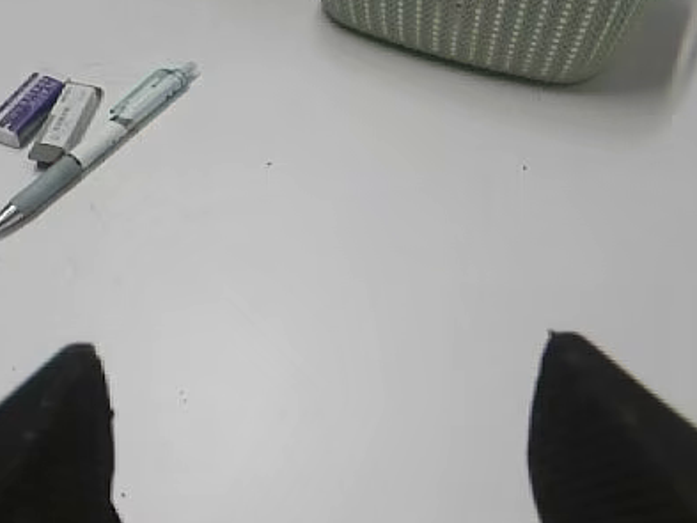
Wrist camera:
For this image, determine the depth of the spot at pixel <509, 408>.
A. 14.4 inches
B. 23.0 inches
A
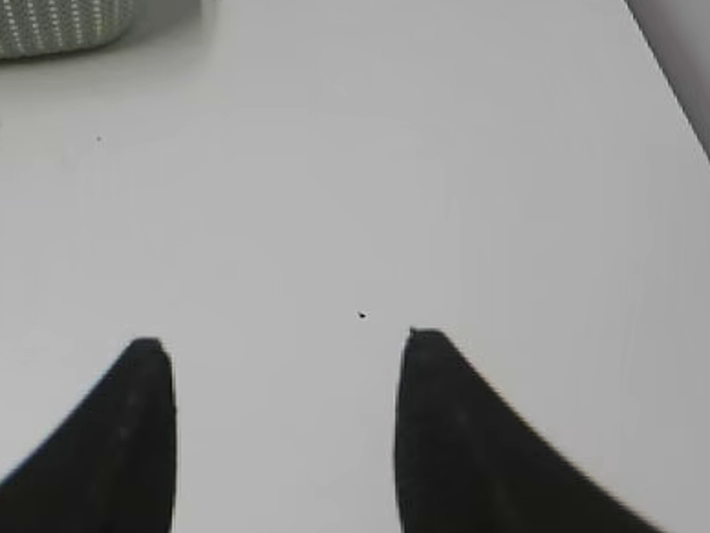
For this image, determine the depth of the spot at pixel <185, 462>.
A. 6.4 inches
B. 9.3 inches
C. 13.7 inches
C
